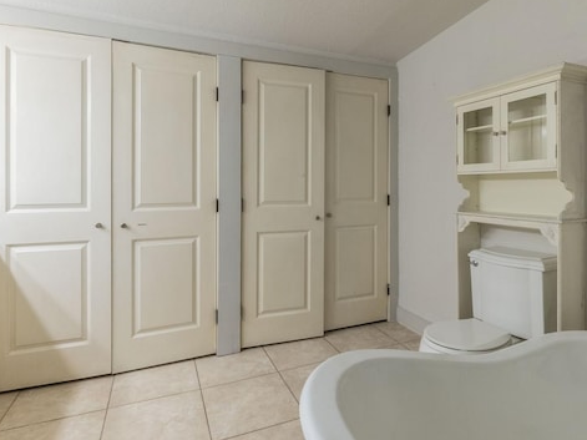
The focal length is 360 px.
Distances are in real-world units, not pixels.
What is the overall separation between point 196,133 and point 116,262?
0.95 meters

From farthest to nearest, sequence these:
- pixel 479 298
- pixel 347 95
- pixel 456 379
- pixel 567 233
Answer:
pixel 347 95
pixel 479 298
pixel 567 233
pixel 456 379

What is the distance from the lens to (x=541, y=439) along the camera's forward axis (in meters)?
1.19

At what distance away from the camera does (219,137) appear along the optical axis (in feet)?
8.14

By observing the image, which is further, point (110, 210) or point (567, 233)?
point (110, 210)

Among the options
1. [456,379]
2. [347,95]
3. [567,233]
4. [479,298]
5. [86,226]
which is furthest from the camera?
[347,95]

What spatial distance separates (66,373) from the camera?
231cm

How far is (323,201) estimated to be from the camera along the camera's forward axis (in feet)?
8.97

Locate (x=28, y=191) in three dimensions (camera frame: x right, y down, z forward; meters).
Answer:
(-1.49, -0.17, 2.20)

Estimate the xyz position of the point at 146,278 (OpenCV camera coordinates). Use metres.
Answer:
(-0.93, 0.37, 2.43)

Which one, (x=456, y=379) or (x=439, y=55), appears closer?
(x=456, y=379)

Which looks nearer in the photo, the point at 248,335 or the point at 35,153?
the point at 35,153

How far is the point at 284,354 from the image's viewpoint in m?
2.54

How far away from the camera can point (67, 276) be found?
228 centimetres

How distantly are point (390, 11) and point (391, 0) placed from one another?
13 centimetres

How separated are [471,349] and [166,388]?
1688 mm

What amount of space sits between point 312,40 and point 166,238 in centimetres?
168

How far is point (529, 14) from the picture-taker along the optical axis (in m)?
1.72

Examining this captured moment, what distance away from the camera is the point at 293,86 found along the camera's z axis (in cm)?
262

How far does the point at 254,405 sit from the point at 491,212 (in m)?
1.66

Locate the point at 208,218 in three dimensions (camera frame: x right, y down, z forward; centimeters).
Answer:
(-56, -1, 252)

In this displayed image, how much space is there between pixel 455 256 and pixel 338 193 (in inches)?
39.1

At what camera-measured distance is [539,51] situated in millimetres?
1687
